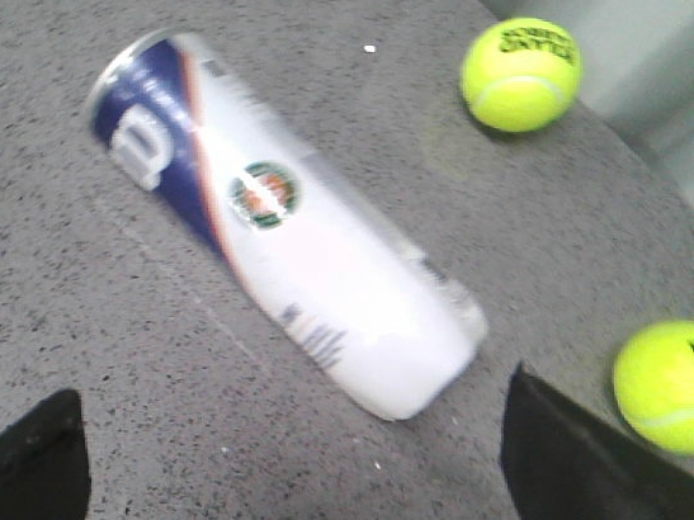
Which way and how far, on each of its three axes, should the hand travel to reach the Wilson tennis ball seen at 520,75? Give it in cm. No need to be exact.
Move 13 cm right, 4 cm up and 28 cm forward.
